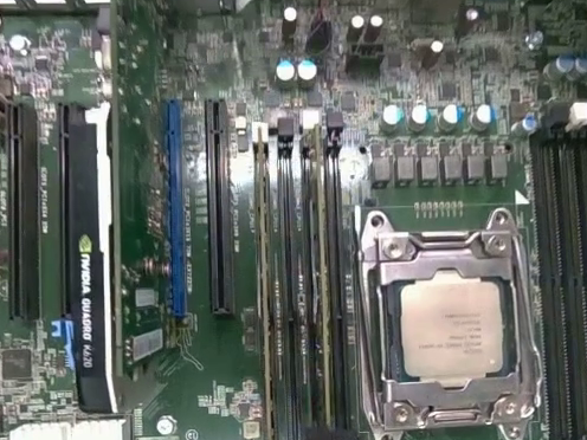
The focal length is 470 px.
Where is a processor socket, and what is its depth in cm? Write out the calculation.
Pixel: (450, 325)
Opposite edges: (441, 231), (453, 426)
Size in the image = sqrt((453 - 441)^2 + (426 - 231)^2) = 195 px
Real size: about 8.3 cm
Depth = focal length * real size / size in the image = 470 * 8.3 / 195 = 20.0 cm
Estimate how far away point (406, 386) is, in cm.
19.6
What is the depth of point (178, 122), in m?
0.199
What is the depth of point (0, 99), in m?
0.192
